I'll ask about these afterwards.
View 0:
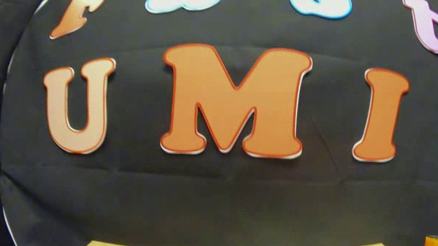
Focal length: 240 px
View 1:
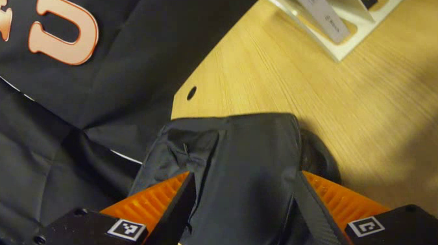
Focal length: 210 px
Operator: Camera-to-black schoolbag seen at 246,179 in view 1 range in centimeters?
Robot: Estimated at 27.9 cm.
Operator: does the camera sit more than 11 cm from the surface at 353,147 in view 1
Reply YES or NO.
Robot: YES
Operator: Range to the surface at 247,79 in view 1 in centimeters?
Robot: The camera is 44.8 cm from the surface at 247,79 in view 1.
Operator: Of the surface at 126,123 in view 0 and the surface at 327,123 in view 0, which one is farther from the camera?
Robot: The surface at 126,123 in view 0 is further away.
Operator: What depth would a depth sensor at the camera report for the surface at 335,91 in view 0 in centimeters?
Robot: It's 56.7 cm away.
